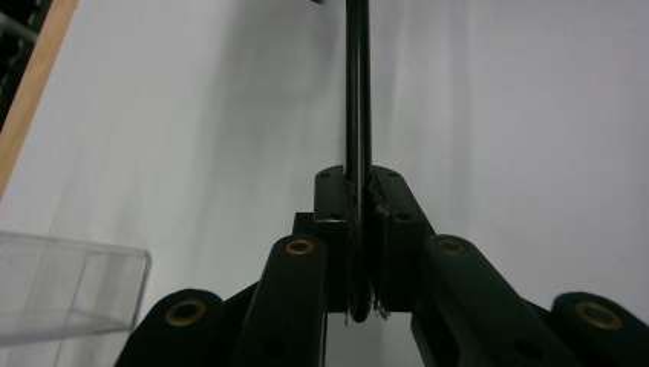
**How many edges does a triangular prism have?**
A triangular prism has nine edges.

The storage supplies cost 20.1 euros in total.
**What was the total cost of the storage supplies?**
The storage supplies cost 20.1 euros in total.

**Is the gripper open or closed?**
The gripper is closed, with its jaws gripping a thin black rod.

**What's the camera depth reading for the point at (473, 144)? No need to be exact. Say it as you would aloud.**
One hundred forty-five millimetres

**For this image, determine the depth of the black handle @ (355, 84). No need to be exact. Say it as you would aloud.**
Eighty-nine millimetres

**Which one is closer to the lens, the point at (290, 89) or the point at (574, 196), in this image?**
The point at (574, 196)

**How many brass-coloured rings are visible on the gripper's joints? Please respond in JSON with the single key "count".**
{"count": 4}

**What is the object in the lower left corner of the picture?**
It is a clear plastic container.

